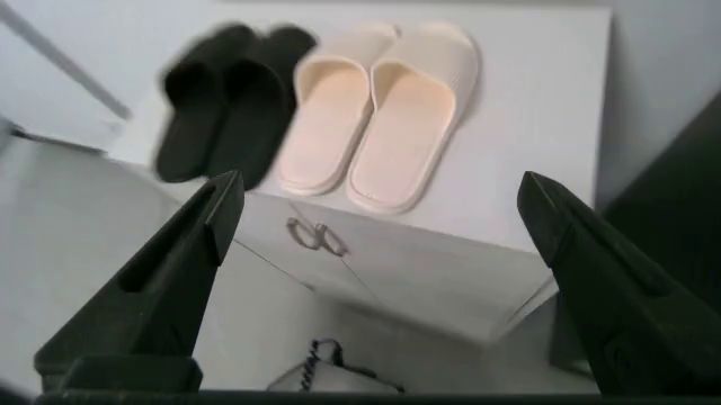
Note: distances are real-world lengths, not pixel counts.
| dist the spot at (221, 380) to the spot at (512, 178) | 92.9 cm. |
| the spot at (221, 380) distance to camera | 97.0 cm. |
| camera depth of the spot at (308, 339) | 98.3 cm. |
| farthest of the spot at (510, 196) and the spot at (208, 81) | The spot at (208, 81). |
